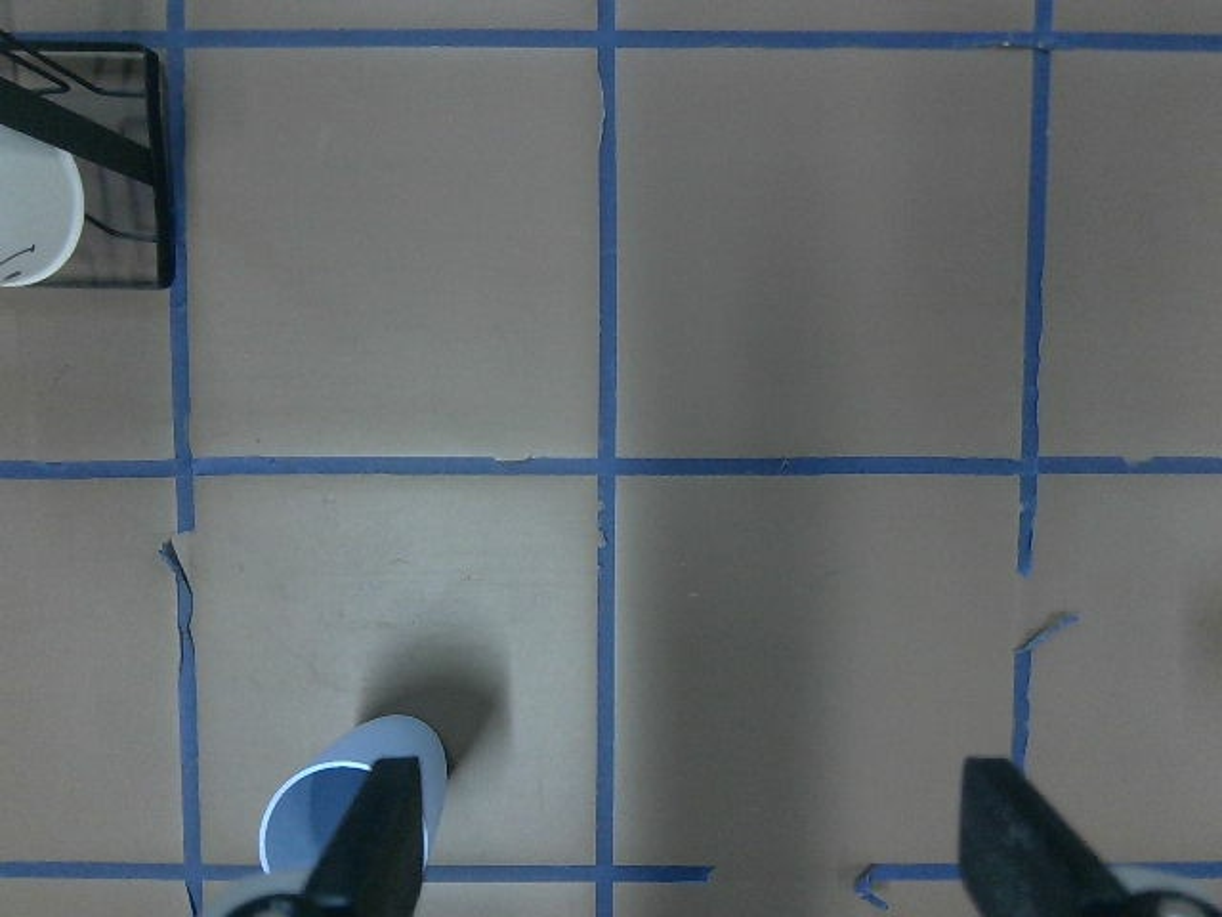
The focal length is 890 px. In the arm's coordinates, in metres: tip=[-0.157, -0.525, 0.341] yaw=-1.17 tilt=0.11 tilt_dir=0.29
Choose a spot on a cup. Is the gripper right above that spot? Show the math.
Cup: pixel (308, 807)
Where the gripper would land: (636, 559)
Error right in the picture ≈ -0.171 m
Error up in the picture ≈ -0.116 m
Picture right, in the arm's axes = (cos(yaw), sin(yaw)) = (cos(-1.17), sin(-1.17)) = (0.390, -0.921)
Picture up, in the arm's axes = (-sin(yaw), cos(yaw)) = (0.921, 0.390)
Move = error right * picture right + error up * picture up = -0.171 * (0.390, -0.921) + (-0.116) * (0.921, 0.390) = (-0.174, 0.112) m
New position = tip + move = (-0.157, -0.525) + (-0.174, 0.112) = (-0.331, -0.413) m
Distance to move = sqrt((-0.174)^2 + 0.112^2) = 0.207 m
Lined up (within 0.02 m)? 0.207 >= 0.02, so no
